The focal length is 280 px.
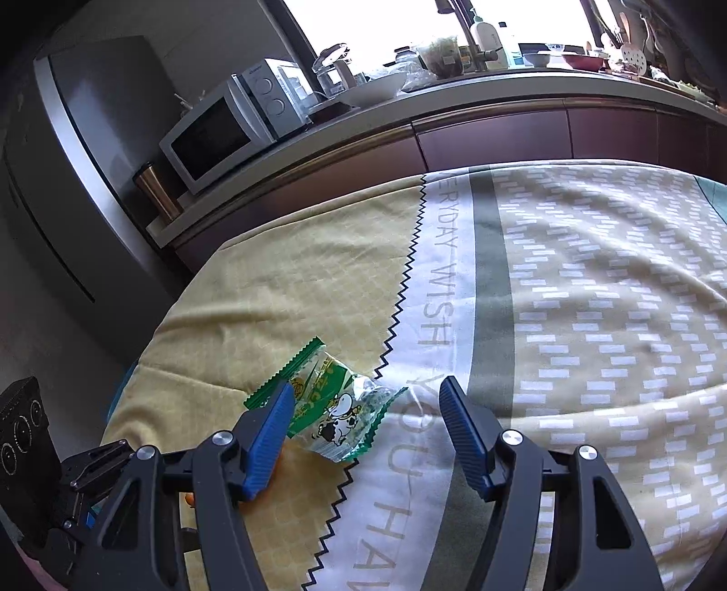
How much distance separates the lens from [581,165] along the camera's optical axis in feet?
0.602

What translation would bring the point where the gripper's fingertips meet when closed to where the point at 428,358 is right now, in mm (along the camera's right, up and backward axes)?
(32, 13, -16)

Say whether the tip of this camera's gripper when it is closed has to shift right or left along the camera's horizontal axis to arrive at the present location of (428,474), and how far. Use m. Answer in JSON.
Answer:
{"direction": "right", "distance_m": 0.026}

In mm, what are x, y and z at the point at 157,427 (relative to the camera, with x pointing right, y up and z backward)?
(-199, -107, -193)

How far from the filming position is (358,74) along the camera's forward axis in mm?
660

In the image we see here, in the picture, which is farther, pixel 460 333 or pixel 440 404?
pixel 460 333

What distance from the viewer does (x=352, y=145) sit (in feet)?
1.538

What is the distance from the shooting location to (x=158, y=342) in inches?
12.04

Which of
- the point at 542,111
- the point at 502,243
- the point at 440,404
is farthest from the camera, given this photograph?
the point at 542,111

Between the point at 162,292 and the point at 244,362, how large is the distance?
690mm

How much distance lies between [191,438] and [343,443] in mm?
143

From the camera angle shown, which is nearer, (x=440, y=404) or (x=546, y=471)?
(x=546, y=471)

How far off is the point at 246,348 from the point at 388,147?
45.4 cm

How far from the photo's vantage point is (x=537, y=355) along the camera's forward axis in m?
0.119

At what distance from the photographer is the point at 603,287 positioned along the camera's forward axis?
120 millimetres

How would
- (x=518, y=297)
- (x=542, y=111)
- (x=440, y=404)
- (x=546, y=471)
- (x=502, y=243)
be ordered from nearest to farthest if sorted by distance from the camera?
1. (x=546, y=471)
2. (x=440, y=404)
3. (x=518, y=297)
4. (x=502, y=243)
5. (x=542, y=111)

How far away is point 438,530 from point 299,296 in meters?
0.197

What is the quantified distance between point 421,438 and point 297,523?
0.077 meters

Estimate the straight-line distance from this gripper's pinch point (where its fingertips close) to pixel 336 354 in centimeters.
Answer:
4.9

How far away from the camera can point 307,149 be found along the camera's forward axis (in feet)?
1.544

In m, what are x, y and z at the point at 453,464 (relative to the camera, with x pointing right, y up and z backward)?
(0.038, -0.065, -0.104)

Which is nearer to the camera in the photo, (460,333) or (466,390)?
(466,390)

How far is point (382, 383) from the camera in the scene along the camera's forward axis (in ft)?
0.470

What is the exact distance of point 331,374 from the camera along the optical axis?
0.137 meters

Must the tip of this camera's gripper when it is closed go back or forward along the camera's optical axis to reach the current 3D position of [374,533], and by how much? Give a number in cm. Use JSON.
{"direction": "back", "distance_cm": 3.5}

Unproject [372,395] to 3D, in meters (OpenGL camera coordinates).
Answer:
(0.003, -0.038, -0.126)

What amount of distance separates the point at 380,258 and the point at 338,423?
0.141m
